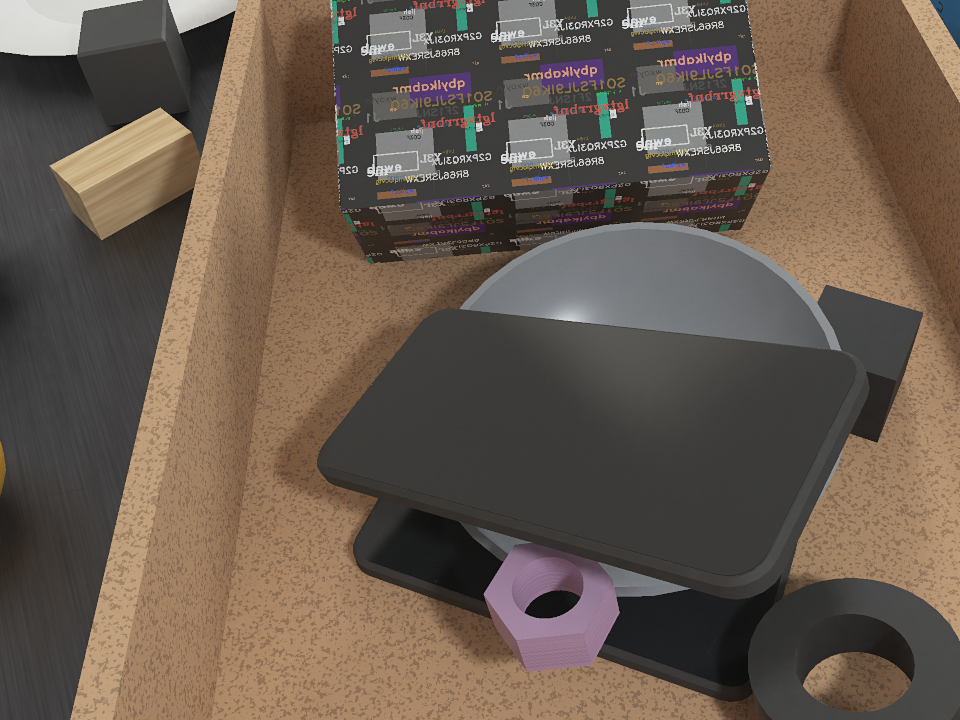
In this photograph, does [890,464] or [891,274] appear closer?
[890,464]

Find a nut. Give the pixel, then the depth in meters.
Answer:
(560,633), 0.287 meters

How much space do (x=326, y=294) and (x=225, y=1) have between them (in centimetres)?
25.3

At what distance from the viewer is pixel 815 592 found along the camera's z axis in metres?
0.317

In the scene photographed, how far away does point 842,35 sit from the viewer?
51.8 centimetres

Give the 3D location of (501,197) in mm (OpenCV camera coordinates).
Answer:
(8, -63, 407)

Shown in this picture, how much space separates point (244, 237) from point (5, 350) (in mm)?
126

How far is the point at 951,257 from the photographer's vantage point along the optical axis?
412 millimetres

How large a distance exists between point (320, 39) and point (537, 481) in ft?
1.000

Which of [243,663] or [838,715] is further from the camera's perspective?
[243,663]

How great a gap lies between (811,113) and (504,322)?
0.812 feet

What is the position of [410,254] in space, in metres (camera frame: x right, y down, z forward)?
(-0.031, -0.046, 0.463)

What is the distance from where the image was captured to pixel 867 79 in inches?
19.35

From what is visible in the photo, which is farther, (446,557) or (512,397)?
(446,557)

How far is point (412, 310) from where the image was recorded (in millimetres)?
450

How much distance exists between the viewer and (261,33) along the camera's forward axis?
0.488m

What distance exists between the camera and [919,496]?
366 mm

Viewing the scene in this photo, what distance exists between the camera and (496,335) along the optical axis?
0.347m
